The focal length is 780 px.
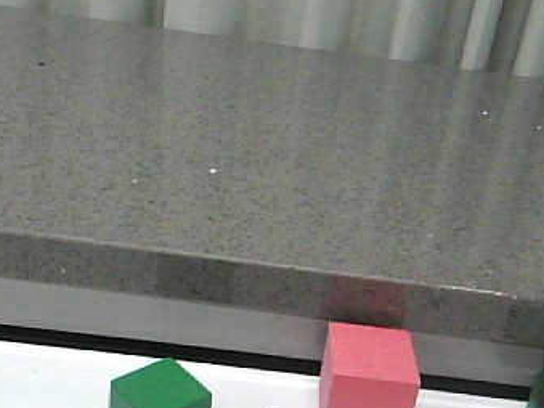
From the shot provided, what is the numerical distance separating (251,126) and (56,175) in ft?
0.762

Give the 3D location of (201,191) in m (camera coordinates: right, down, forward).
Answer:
(-0.060, -0.010, 0.668)

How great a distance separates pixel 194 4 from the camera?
110.8 centimetres

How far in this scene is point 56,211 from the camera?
0.606m

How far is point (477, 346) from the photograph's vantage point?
0.600 m

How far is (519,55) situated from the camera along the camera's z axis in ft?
3.743

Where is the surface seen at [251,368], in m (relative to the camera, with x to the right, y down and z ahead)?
(-0.016, 0.128, 0.615)

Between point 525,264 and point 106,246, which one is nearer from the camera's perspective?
point 106,246

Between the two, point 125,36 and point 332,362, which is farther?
point 125,36

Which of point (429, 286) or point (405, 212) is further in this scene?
point (405, 212)

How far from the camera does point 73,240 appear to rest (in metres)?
0.573

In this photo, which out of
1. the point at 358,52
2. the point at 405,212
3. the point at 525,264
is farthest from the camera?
the point at 358,52

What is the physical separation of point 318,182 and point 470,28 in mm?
523

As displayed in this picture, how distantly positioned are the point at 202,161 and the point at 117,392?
27.6 cm

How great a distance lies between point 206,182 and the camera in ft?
2.248

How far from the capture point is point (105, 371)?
590 millimetres

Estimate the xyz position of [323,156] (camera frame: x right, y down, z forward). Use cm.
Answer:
(5.0, -4.6, 77.0)

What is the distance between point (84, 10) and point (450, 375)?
782 millimetres

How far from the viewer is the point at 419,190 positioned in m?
0.726

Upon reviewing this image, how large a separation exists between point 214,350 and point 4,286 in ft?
0.545

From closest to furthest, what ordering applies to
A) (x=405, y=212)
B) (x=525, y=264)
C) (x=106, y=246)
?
(x=106, y=246) → (x=525, y=264) → (x=405, y=212)

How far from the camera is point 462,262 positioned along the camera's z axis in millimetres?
611

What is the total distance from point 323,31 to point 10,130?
1.759 ft
